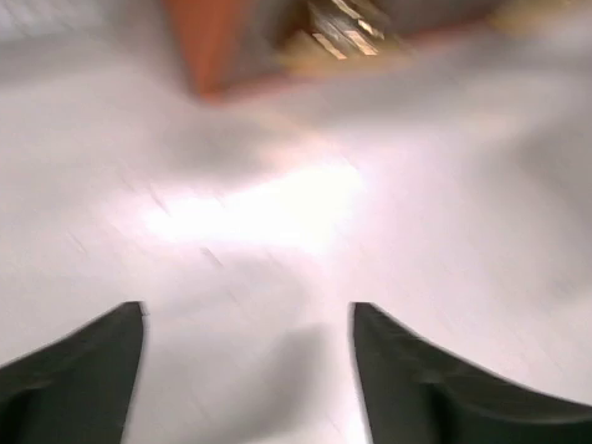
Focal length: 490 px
- distance gripper fingertips→the orange drawer at (x=236, y=18) in centimetres? Reply in plain English.
- From the end effector fingertips to the orange drawer at (x=236, y=18) it is 8.2 centimetres.
